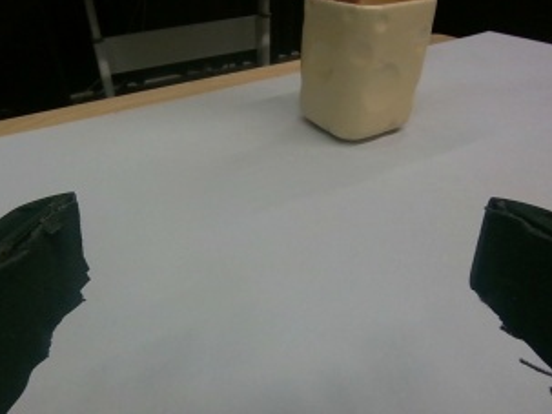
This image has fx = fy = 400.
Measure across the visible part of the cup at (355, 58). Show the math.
True size ≈ 9.8 cm
Endpoints: (301, 53), (420, 65)
Size in pixels = √((420 − 301)² + (65 − 53)²) = 120 px
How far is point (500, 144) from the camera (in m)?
0.335
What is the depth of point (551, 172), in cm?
30.0
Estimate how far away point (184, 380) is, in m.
0.175
